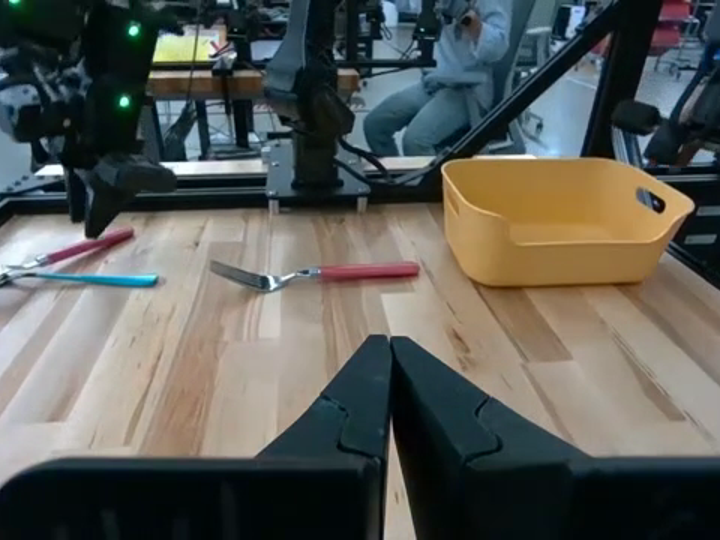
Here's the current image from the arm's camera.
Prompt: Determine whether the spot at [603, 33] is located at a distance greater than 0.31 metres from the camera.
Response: yes

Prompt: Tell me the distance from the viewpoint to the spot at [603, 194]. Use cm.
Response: approximately 51.8 centimetres

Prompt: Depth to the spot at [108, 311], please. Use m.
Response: approximately 0.409 metres

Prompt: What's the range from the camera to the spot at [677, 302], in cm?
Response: approximately 43.7 centimetres

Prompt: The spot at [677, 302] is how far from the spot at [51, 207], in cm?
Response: approximately 67.9 centimetres

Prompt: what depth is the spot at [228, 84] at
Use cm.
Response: approximately 153.0 centimetres

